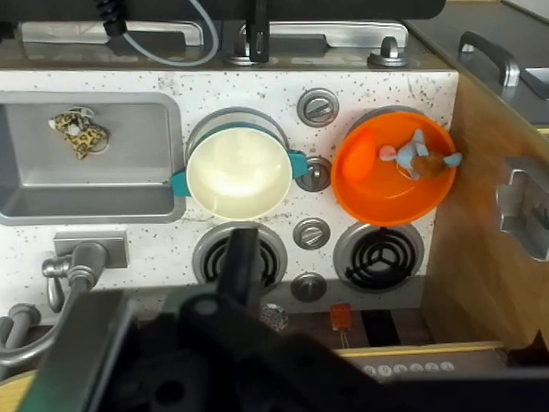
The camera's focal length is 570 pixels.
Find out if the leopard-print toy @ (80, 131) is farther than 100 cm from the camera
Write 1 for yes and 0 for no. 0
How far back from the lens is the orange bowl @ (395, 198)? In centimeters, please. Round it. approximately 72 cm
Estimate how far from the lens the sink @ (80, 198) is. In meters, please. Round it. approximately 0.83 m
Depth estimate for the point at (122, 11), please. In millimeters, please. approximately 519 mm
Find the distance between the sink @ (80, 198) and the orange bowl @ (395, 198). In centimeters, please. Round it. approximately 44 cm
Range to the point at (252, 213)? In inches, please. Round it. approximately 28 in
